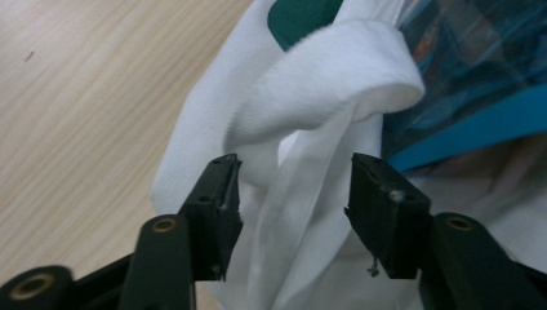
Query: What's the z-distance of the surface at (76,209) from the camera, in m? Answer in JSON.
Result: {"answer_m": 0.177}
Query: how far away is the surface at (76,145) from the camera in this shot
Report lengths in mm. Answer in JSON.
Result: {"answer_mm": 186}
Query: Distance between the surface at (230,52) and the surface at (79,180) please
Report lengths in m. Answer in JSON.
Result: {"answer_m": 0.131}
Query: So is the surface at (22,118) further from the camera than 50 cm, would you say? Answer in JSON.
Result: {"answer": false}
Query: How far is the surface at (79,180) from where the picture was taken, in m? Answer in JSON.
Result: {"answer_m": 0.181}
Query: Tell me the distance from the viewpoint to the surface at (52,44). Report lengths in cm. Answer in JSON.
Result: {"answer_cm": 20.0}
